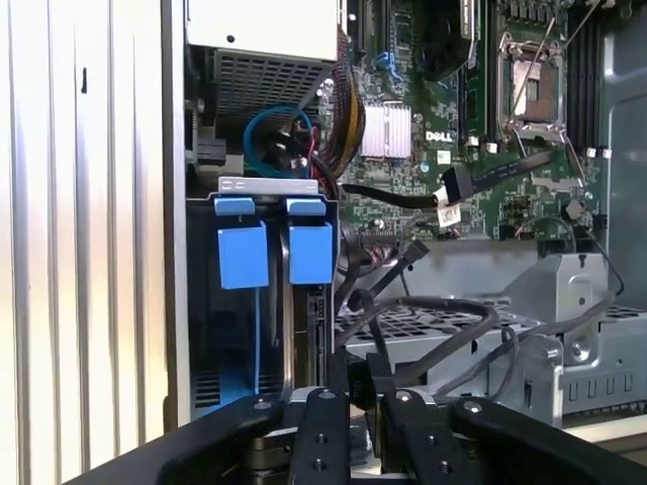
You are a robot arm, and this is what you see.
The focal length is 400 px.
[INFO] the surface at (341, 429) to the surface at (447, 154) straight line: 30.2 centimeters
[INFO] the surface at (557, 32) minus the surface at (252, 71) depth: 20.1 centimeters
[INFO] distance from the surface at (597, 131) to the surface at (159, 153): 41.4 centimeters
[INFO] nearest to cam (the surface at (64, 227)|the surface at (447, 154)): The surface at (64, 227)
[INFO] distance to the surface at (597, 131) minus distance to the surface at (159, 153): 7.9 centimeters
[INFO] the surface at (341, 429) distance from lens: 9.8 centimeters
[INFO] Distance (the surface at (557, 32), the surface at (252, 71)): 35.0 centimeters
